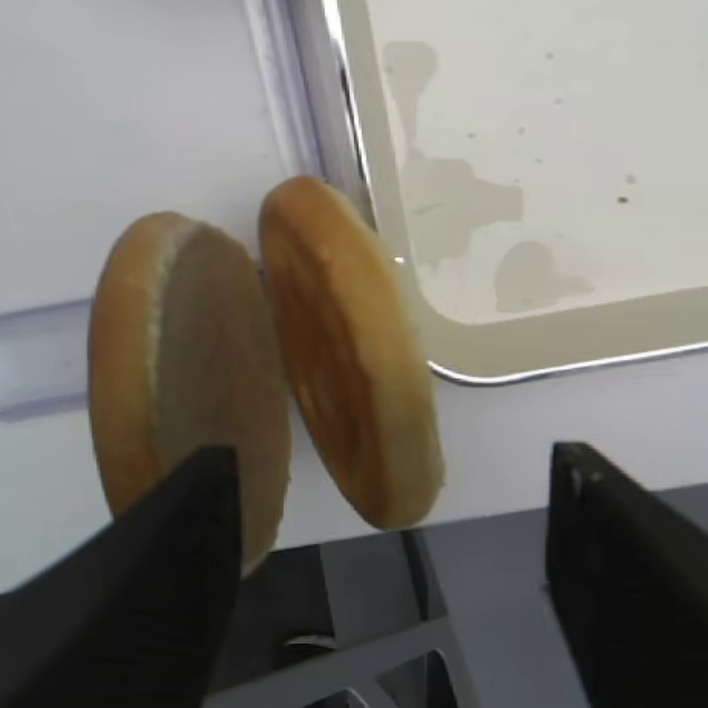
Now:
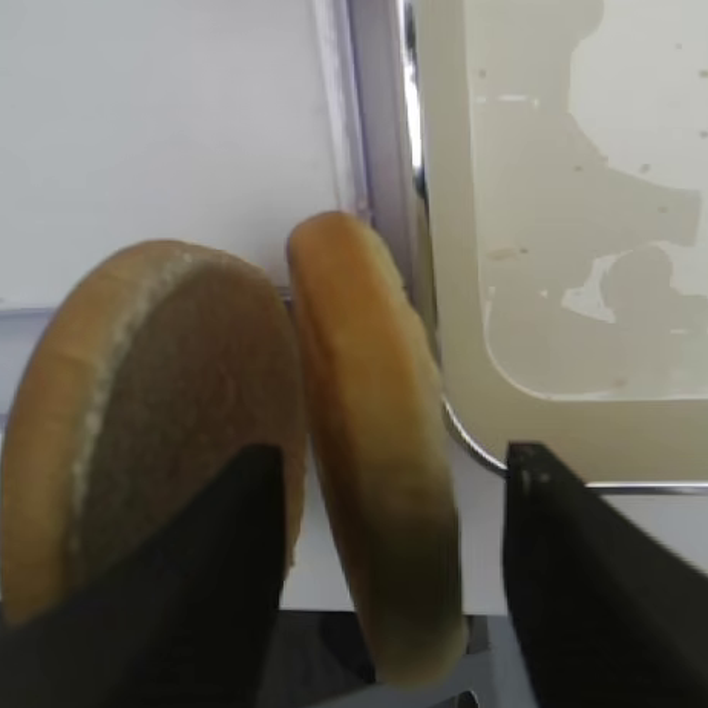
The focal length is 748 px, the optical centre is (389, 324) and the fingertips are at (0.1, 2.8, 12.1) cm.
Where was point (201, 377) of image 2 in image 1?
[211, 316]
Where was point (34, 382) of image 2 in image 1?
[105, 304]
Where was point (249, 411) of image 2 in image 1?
[244, 352]
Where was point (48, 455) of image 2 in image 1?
[126, 354]
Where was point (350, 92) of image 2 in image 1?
[289, 97]
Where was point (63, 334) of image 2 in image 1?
[119, 271]
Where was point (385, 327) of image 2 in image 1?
[359, 242]
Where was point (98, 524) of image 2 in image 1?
[166, 409]
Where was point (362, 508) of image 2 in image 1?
[362, 366]
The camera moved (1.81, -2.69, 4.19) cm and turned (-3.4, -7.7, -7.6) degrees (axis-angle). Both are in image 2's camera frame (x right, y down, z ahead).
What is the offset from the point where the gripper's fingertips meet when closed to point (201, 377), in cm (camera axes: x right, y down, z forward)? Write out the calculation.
Same point in image 1: (211, 316)
Lens distortion: small
Corrected for the turn = (211, 316) rotated by (3.4, 7.7, 7.6) degrees = (319, 256)
Disparity in y = 256 - 377 = -121 px
Pixels from centre = 256 - 324 = -68 px
Depth = (focal length * move down - pixels from centre * move ahead) / disparity = (748 * (-2.69) - (-68) * 4.19) / (-121) = (-2012.12 - (-284.92)) / (-121) = -1727.2 / (-121) = 14.3 cm
Right of the camera = (x - centre x) * depth / focal length = (201 - 389) * 14.3 / 748 = -3.6 cm
Down from the camera = (y - centre y) * depth / focal length = (377 - 324) * 14.3 / 748 = 1.0 cm
Offset = (right, down, depth) - fingertips = (-3.6, 1.0, 14.3) - (0.1, 2.8, 12.1) = (-3.7, -1.8, 2.2) cm
If I closed now, would that point be between the fingertips? no
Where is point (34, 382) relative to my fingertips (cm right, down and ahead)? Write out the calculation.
Same point in image 1: (105, 304)
Lens distortion: small
Corrected for the turn = (105, 304) rotated by (3.4, 7.7, 7.6) degrees = (222, 232)
Disparity in x = 222 - 34 = 188 px
Pixels from centre = 222 - 389 = -167 px
Depth = (focal length * move right - pixels from centre * move ahead) / disparity = (748 * 1.81 - (-167) * 4.19) / 188 = (1353.88 - (-699.73)) / 188 = 2053.61 / 188 = 10.9 cm
Right of the camera = (x - centre x) * depth / focal length = (34 - 389) * 10.9 / 748 = -5.2 cm
Down from the camera = (y - centre y) * depth / focal length = (382 - 324) * 10.9 / 748 = 0.8 cm
Offset = (right, down, depth) - fingertips = (-5.2, 0.8, 10.9) - (0.1, 2.8, 12.1) = (-5.3, -2.0, -1.2) cm
If I closed now, would that point be between the fingertips? no
